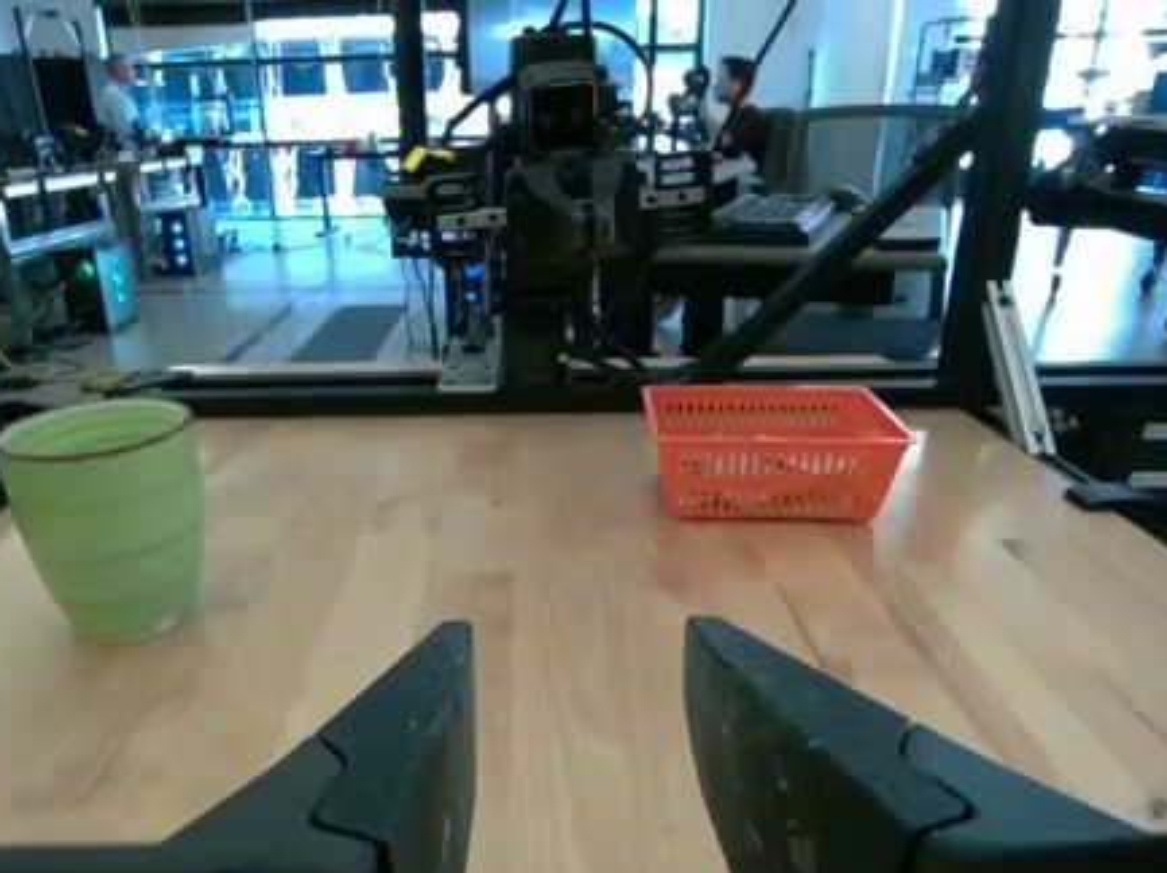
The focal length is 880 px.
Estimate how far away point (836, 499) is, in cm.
52.2
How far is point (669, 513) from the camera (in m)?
0.548
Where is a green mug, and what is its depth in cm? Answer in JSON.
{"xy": [98, 459], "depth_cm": 37.7}
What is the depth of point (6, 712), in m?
0.379
